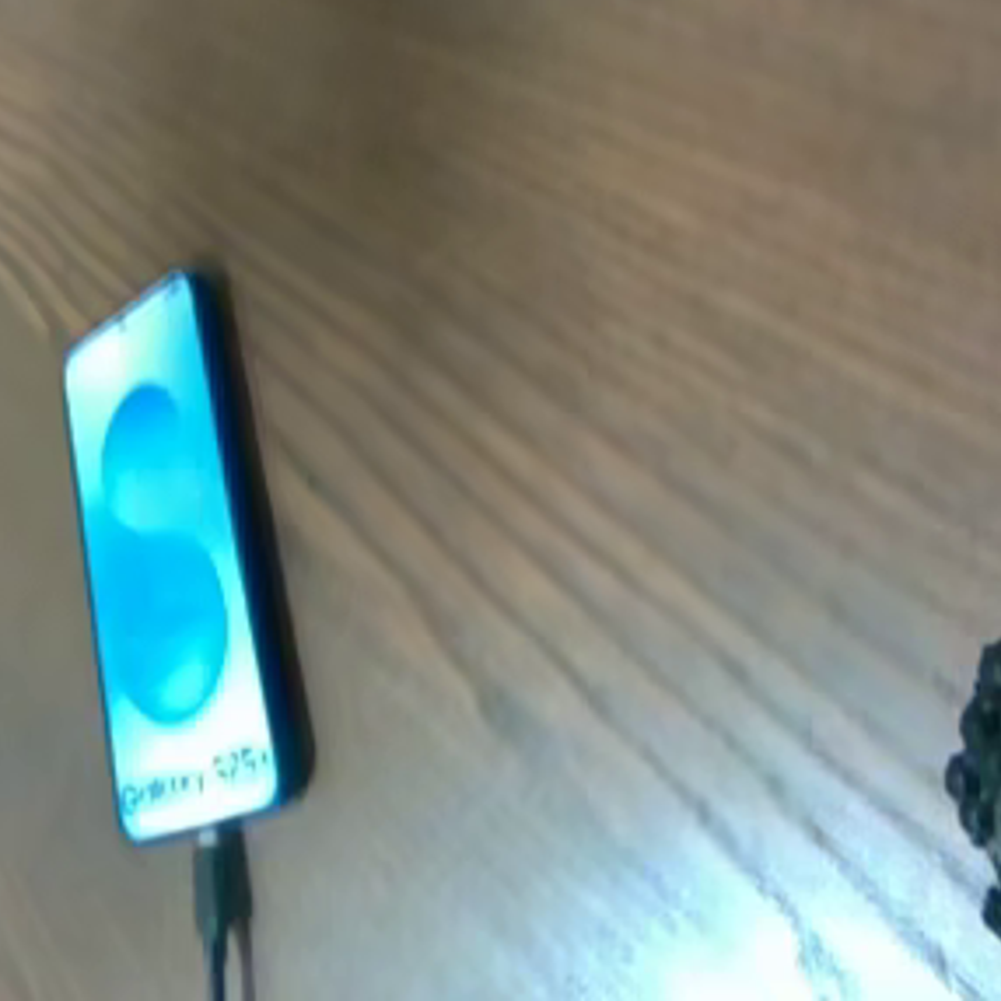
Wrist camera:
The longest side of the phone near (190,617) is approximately 15.5cm.
